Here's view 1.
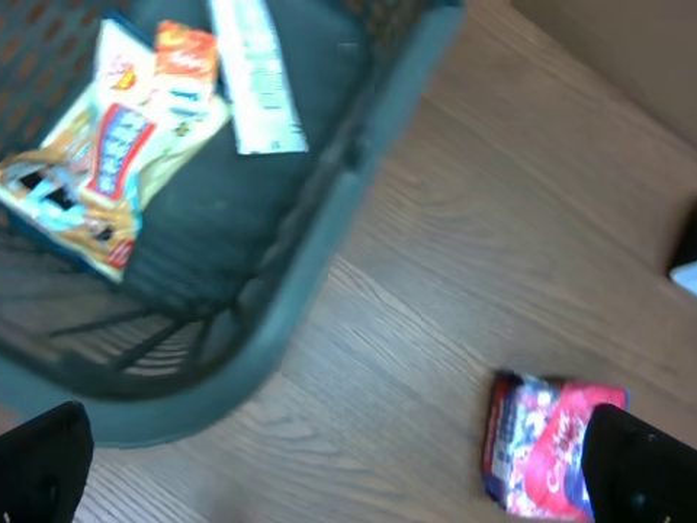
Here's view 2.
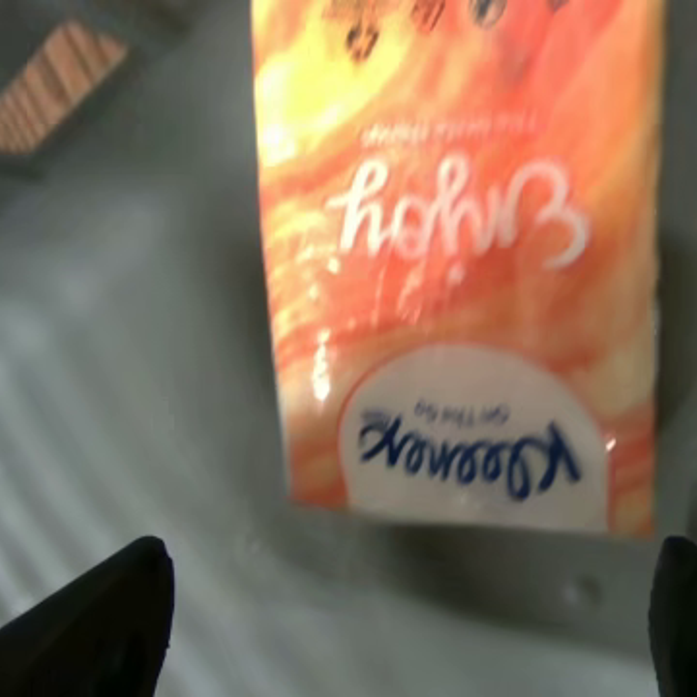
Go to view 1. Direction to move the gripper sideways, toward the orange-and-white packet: left.
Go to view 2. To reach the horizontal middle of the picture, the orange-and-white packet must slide left.
